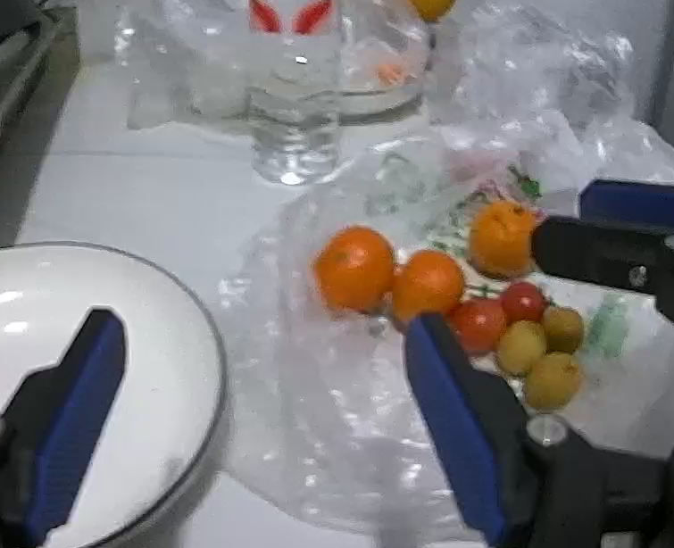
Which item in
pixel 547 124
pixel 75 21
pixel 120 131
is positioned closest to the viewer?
pixel 547 124

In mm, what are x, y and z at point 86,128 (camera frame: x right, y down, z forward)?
(-227, -129, 445)

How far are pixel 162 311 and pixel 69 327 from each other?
5.2 cm

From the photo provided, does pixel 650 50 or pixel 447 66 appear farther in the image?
pixel 650 50

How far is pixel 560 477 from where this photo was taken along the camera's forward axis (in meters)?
0.072

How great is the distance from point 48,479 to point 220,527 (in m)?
0.132

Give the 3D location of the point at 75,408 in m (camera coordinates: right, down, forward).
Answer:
(-0.044, 0.025, 0.085)

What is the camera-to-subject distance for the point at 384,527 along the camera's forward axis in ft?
0.614

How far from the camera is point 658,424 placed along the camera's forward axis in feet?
0.751

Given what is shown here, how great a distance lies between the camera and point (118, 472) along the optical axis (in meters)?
0.191

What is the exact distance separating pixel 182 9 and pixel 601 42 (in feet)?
1.059

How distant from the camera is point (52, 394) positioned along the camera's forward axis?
8.3 centimetres

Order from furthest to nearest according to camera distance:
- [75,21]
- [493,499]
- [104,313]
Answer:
[75,21] > [104,313] > [493,499]

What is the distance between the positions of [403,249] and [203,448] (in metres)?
0.190

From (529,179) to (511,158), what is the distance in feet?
0.077

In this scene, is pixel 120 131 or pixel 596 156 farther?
pixel 120 131

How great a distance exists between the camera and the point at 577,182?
34.6 centimetres

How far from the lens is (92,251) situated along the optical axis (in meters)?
0.257

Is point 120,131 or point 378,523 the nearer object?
point 378,523

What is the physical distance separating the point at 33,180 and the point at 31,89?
166 millimetres

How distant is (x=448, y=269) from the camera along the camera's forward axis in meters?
0.262

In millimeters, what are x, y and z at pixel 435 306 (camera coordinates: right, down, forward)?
(47, 16, 258)

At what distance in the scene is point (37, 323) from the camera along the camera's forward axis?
0.799 ft
